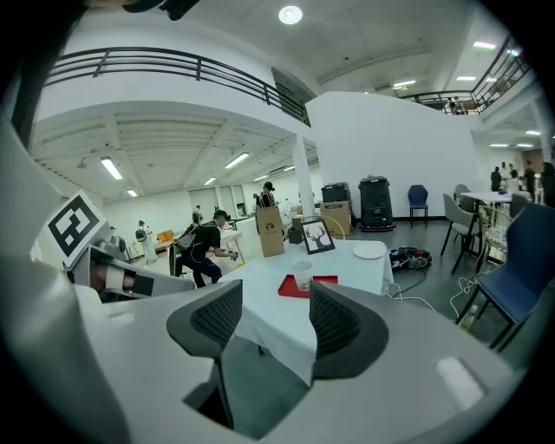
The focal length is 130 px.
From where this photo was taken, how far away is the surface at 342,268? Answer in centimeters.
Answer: Roughly 47.7 centimeters.
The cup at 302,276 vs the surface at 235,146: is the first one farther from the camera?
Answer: No.
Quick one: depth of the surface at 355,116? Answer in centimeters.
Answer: Roughly 229.7 centimeters.
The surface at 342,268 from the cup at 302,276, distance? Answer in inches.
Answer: Roughly 7.9 inches.
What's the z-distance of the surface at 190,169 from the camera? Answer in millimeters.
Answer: Roughly 3791 millimeters.
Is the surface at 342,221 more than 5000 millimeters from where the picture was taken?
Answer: No.
